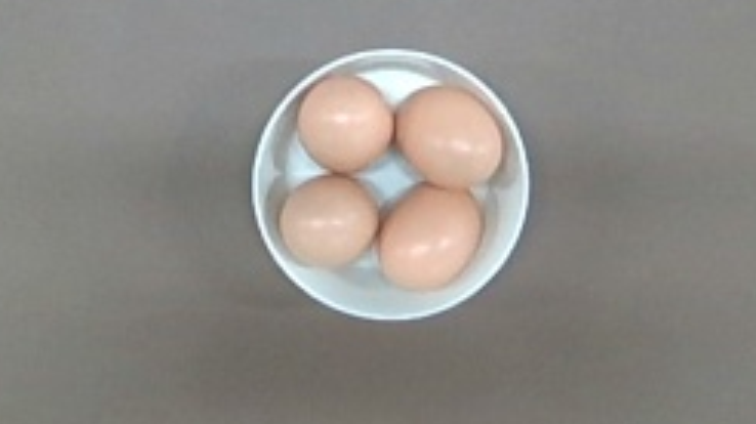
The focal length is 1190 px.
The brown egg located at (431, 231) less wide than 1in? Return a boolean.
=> False
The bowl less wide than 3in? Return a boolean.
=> False
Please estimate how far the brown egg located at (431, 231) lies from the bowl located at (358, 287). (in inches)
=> Roughly 1.7in in a straight line.
